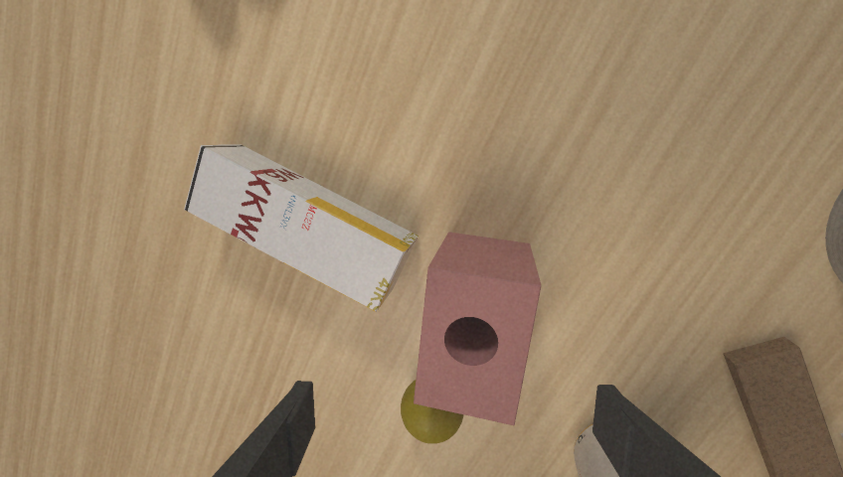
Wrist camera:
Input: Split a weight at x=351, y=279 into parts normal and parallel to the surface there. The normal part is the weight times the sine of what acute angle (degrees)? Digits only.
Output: 90
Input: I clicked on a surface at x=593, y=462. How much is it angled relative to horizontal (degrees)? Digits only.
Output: 90
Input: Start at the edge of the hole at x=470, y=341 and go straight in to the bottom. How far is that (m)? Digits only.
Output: 0.04
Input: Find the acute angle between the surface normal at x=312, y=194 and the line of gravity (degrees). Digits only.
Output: 90
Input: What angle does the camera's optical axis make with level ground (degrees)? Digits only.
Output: 72
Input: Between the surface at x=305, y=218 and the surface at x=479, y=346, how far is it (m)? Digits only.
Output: 0.11
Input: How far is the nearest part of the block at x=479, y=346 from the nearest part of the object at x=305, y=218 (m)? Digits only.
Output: 0.02
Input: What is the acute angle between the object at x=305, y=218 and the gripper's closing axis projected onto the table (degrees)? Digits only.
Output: 25
